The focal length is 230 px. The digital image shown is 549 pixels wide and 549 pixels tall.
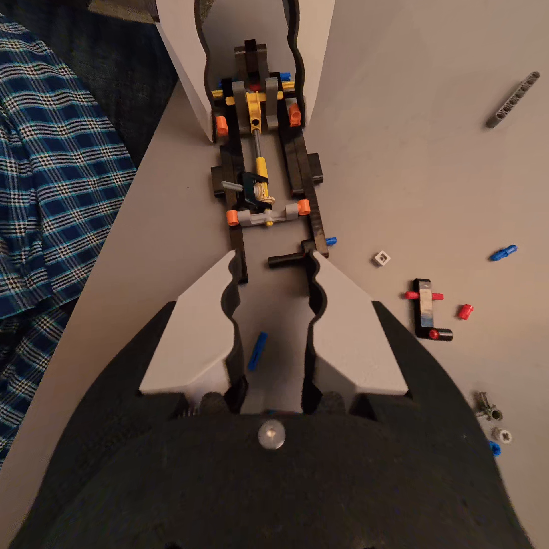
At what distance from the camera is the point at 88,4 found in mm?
1065

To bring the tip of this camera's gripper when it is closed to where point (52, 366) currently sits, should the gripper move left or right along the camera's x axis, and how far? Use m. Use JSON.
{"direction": "left", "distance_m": 0.146}

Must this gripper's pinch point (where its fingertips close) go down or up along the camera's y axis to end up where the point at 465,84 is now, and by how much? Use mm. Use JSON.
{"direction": "up", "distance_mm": 140}

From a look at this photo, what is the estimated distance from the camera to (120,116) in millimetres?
192

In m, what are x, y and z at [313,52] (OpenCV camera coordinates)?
(0.024, -0.135, 0.140)

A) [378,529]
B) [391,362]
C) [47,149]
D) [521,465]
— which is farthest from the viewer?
[47,149]

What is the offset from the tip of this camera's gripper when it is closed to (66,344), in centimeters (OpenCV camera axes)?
(-13.9, 6.2, 0.1)

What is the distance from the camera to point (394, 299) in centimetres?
15.9

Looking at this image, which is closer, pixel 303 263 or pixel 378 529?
pixel 378 529

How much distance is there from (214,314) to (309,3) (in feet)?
0.555

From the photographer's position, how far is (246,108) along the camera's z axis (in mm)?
163

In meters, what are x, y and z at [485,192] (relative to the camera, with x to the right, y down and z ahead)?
(0.158, -0.061, 0.172)

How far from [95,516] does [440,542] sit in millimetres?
57

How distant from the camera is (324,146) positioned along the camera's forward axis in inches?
7.06

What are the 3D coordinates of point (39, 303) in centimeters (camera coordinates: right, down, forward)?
(-17.9, 2.2, 17.5)

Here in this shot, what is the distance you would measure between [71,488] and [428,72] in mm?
304

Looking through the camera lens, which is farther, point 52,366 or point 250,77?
point 250,77

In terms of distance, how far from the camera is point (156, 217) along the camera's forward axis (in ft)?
0.556

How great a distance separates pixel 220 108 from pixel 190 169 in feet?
0.182

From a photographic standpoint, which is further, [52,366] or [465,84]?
[465,84]

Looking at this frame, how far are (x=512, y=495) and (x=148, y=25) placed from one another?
45.0cm

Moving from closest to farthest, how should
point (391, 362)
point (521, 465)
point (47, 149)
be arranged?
point (391, 362)
point (521, 465)
point (47, 149)

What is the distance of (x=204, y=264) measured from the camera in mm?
164

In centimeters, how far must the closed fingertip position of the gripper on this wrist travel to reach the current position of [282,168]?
7.0

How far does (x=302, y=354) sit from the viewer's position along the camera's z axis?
153mm

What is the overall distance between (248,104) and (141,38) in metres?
0.138

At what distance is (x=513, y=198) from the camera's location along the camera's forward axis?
17.1cm
